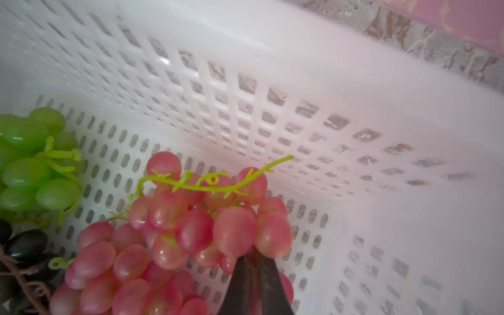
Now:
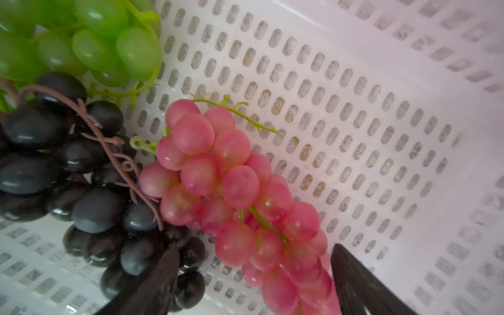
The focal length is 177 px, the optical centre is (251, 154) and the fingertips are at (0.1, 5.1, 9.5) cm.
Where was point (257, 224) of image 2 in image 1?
out of view
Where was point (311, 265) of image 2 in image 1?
out of view
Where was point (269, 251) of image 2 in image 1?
out of view
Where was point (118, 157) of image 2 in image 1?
[31, 285]
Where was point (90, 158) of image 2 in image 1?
[6, 289]
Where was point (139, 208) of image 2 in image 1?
out of view
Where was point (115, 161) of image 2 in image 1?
[27, 290]
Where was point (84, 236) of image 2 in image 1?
out of view
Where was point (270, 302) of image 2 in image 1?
out of view
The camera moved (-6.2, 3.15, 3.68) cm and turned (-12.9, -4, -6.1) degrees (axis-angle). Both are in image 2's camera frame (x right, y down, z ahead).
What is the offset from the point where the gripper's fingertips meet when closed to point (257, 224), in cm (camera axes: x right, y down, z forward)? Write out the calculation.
Same point in image 1: out of view, so can't triangulate
Estimated depth ~ 9.2 cm
Right of the camera ~ 0.3 cm
Down from the camera ~ 3.4 cm
From the fingertips = (right, down, depth) - fingertips = (0.3, 3.4, 9.2) - (0.1, 5.1, 9.5) = (0.2, -1.7, -0.3) cm
Between the fingers? maybe
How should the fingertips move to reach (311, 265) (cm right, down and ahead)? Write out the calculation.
Same point in image 1: out of view, so can't triangulate
Estimated depth ~ 8.3 cm
Right of the camera ~ 2.8 cm
Down from the camera ~ 4.8 cm
From the fingertips = (right, down, depth) - fingertips = (2.8, 4.8, 8.3) - (0.1, 5.1, 9.5) = (2.7, -0.3, -1.2) cm
Between the fingers? maybe
